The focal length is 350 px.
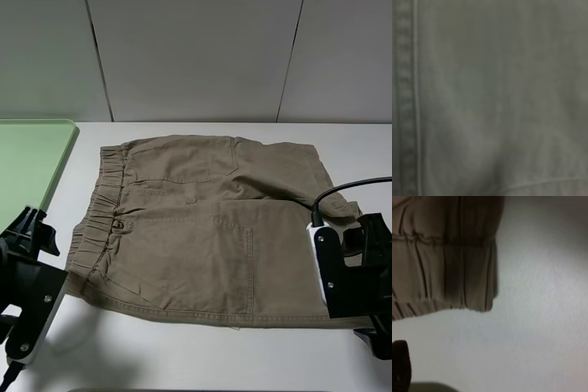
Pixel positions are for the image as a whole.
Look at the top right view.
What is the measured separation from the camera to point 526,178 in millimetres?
186

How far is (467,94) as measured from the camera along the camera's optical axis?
15.3 cm

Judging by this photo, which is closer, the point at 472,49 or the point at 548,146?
the point at 472,49

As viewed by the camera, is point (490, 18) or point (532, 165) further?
point (532, 165)

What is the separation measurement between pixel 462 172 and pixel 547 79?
0.195ft

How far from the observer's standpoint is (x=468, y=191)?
0.545 feet

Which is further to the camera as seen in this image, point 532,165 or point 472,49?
point 532,165

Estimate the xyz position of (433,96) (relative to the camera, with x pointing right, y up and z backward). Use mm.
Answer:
(-23, 1, -144)

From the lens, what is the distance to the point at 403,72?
0.136 metres

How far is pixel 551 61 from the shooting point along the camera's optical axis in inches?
6.68

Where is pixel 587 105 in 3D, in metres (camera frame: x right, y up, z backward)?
(0.051, -0.004, -0.188)

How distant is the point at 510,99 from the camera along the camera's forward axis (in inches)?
6.54

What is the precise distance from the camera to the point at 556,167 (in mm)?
194

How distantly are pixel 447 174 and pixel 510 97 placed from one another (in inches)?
1.79

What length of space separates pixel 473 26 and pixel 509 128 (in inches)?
2.11

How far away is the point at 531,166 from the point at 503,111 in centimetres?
3.8

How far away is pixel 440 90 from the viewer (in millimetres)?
145
